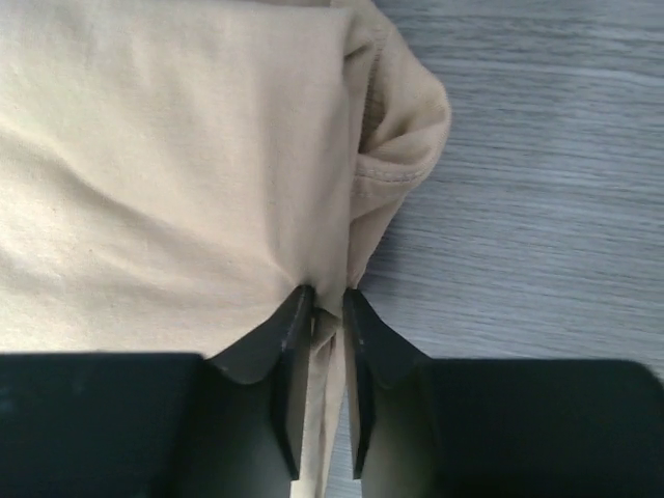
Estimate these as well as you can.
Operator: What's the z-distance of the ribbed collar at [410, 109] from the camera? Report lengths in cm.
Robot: 12.1
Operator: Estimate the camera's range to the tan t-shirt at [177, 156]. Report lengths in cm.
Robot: 13.3
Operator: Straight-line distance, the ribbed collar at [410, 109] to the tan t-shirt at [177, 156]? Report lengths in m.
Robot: 0.076
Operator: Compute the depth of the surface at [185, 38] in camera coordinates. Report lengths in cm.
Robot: 12.0
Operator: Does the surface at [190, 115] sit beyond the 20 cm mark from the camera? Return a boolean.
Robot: false
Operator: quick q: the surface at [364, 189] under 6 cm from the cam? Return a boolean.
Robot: false
